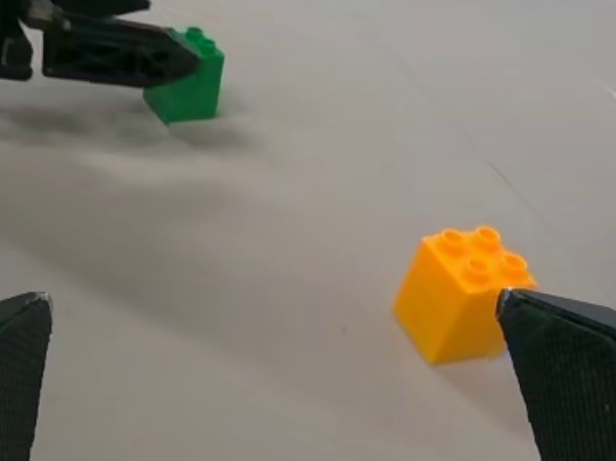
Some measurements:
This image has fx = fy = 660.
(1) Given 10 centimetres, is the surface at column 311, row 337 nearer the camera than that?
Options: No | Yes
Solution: No
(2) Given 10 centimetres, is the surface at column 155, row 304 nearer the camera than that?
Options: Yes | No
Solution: No
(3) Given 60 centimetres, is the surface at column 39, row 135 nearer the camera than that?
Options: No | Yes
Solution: Yes
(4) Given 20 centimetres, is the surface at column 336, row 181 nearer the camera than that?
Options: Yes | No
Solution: No
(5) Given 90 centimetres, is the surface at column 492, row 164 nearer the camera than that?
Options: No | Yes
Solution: Yes
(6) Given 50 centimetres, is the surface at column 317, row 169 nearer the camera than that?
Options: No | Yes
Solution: Yes
